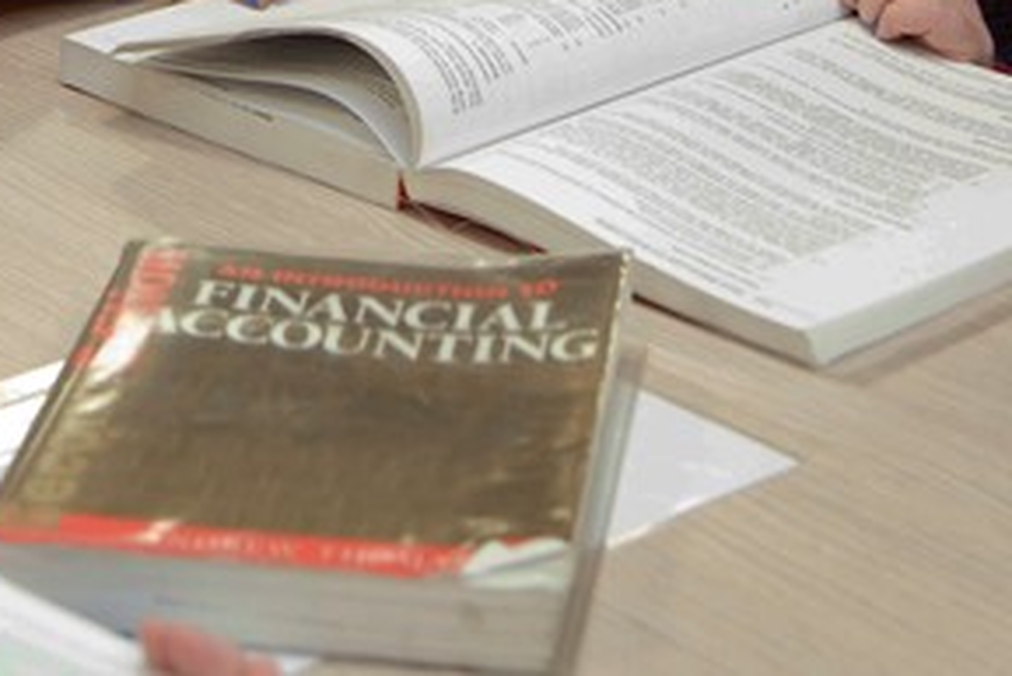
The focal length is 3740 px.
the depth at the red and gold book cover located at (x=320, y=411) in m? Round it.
1.2 m
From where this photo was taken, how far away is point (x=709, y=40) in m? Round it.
1.4 m
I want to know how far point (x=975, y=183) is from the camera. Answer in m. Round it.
1.4 m
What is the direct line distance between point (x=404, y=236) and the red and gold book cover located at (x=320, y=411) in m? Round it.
0.2 m
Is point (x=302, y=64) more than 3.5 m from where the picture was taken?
No
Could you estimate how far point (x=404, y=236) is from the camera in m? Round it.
1.4 m
